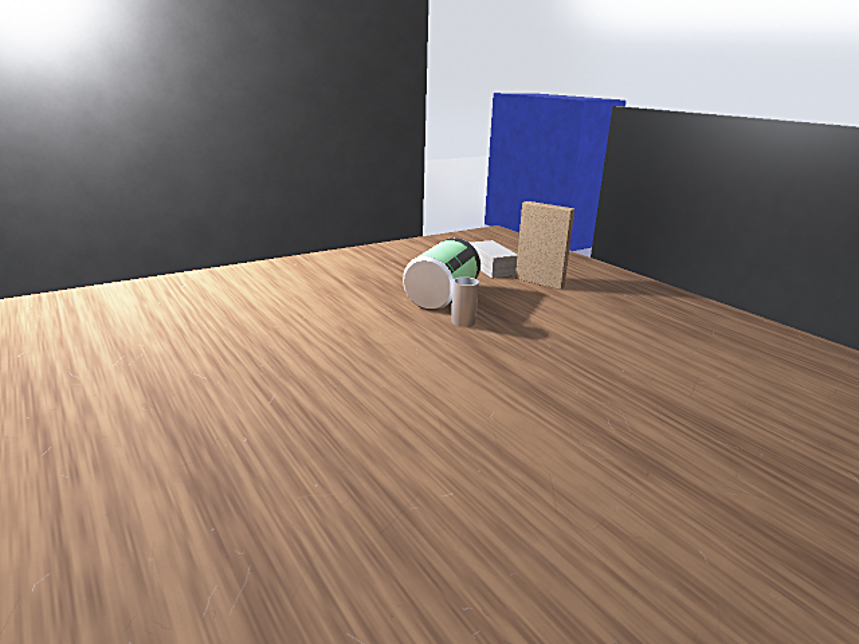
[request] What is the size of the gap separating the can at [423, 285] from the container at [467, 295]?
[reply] 0.008 m
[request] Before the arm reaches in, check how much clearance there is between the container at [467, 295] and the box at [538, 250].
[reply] 0.175 m
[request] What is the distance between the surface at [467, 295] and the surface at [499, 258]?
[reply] 0.201 m
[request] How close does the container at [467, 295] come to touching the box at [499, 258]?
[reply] 0.162 m
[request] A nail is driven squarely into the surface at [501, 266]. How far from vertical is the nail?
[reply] 90 deg
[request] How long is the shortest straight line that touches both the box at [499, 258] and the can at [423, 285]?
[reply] 0.057 m
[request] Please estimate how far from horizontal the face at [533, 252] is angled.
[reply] 90 deg
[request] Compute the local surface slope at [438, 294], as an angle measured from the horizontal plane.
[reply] 90 deg
